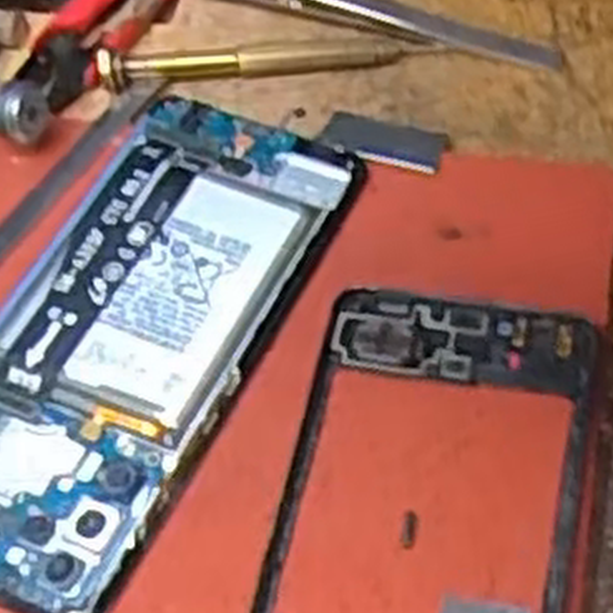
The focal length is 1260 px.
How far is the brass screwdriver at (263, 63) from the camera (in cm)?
40.5
